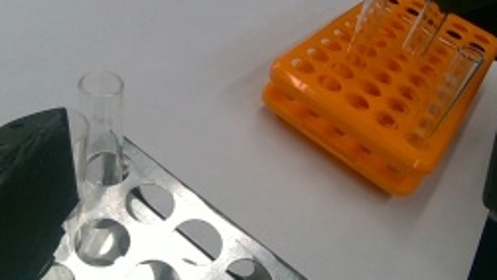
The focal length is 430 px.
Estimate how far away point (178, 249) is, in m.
0.151
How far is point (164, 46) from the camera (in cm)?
35.7
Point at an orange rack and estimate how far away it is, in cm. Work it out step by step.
Position in the image: (352, 91)
Edge pixels: (314, 35), (460, 126)
Span in pixels = sqrt((460 - 314)**2 + (126 - 35)**2) = 172 px
Physical span ~ 12.3 cm
Depth = focal length * physical span / span in pixels = 430 * 12.3 / 172 = 30.8 cm
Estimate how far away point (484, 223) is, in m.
0.300
